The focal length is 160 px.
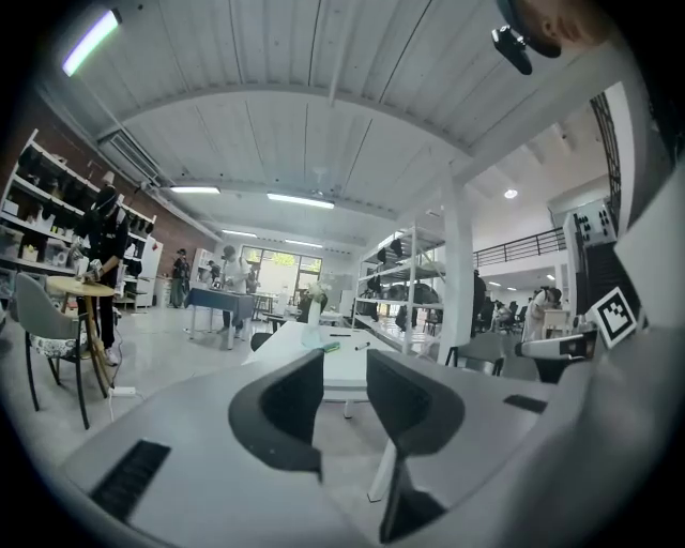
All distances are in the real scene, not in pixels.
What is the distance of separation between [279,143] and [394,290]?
2.64m

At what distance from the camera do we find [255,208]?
362.1 cm

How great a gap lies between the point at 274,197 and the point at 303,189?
2.013ft

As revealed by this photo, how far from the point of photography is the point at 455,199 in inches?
65.32

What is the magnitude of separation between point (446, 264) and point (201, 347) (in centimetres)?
339.7

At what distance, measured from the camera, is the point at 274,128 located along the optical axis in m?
1.56

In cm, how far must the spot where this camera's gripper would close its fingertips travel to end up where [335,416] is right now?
137.7

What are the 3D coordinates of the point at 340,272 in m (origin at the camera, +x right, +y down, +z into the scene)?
(-0.144, -0.011, 5.063)

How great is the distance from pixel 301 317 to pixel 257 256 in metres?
3.55

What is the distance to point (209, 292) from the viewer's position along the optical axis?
1915 millimetres

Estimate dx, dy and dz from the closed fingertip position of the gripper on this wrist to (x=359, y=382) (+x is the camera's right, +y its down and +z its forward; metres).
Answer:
(0.031, 0.265, 0.304)

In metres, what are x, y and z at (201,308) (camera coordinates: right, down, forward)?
(-3.770, 0.948, 3.368)

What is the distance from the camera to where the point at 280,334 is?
2.476 ft

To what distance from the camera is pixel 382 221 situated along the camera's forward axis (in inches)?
146.81

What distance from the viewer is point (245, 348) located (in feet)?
7.00

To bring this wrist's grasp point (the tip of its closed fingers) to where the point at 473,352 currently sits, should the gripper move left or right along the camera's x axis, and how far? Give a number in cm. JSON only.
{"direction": "right", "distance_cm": 124.7}

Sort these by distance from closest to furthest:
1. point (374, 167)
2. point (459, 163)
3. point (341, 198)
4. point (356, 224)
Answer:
point (459, 163), point (374, 167), point (341, 198), point (356, 224)

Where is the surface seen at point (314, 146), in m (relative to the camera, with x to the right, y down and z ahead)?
(-0.429, -1.738, 1.860)

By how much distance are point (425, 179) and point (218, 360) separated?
3.85 m

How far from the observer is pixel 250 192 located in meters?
2.67

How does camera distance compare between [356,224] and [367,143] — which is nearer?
[367,143]

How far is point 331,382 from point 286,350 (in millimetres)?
246

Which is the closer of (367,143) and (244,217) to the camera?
(367,143)

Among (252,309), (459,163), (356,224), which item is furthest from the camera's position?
(356,224)

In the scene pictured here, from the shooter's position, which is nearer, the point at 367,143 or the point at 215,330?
the point at 367,143

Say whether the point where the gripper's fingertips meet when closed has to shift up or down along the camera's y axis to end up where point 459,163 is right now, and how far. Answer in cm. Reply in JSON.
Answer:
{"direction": "up", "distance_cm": 149.8}

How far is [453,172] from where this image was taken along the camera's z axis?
1.73m
